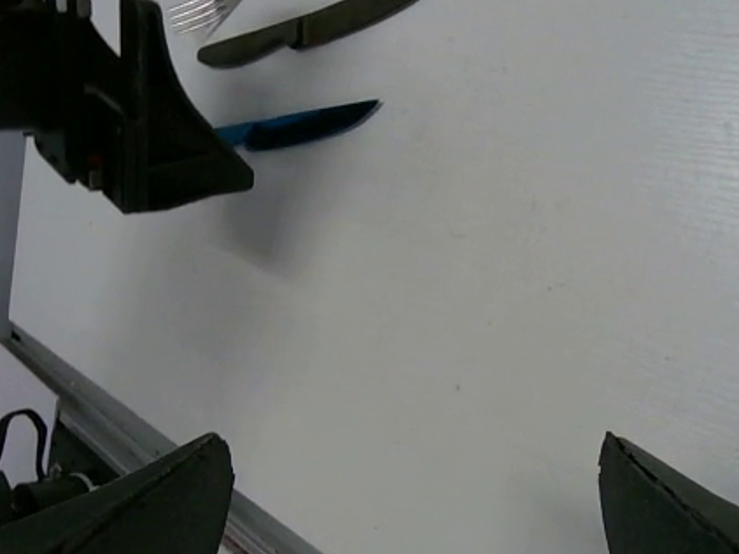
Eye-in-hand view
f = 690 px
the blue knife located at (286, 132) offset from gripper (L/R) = Left by 0.095 metres
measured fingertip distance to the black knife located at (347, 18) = 0.334 metres
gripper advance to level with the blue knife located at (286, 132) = 0.307 metres
